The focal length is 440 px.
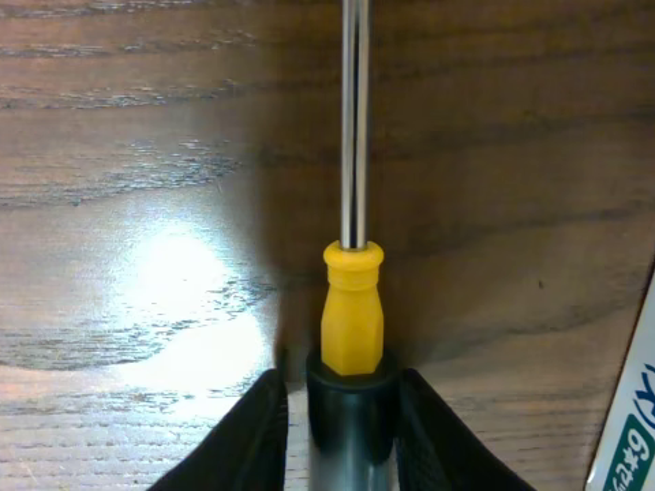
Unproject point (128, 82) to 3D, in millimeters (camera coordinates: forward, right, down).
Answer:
(76, -34, -28)

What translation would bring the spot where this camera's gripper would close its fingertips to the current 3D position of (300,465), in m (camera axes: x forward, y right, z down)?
(0.017, -0.009, 0.021)

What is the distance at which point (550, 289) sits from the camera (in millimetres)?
92

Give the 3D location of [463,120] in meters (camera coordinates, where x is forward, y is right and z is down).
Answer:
(0.078, 0.024, -0.022)

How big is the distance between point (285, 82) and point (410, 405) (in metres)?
0.06

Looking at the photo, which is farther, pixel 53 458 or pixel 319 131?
pixel 53 458

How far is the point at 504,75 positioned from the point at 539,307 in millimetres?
49

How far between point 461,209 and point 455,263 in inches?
0.46

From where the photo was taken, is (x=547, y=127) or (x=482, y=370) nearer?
(x=547, y=127)

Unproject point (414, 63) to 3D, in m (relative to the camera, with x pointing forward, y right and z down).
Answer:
(0.075, 0.015, -0.031)

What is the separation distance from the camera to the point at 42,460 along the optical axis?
11.2 centimetres

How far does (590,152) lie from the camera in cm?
8.0

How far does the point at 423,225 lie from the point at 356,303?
2.0cm

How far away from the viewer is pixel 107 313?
3.73 inches

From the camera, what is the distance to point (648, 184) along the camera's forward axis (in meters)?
0.08

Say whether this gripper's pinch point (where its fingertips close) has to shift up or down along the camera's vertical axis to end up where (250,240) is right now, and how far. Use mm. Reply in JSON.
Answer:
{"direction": "up", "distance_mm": 35}

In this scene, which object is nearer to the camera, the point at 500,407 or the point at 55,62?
the point at 55,62

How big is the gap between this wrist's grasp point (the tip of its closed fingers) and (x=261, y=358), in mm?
20

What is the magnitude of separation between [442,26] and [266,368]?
3.04 inches

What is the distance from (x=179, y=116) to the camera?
0.258 ft

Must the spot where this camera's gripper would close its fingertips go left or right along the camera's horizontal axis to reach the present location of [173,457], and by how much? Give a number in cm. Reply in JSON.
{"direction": "left", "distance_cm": 4.1}

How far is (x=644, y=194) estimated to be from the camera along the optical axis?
0.273 ft

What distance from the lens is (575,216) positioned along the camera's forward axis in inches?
3.35

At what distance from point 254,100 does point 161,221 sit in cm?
3.0

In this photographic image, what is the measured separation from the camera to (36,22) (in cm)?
7.3
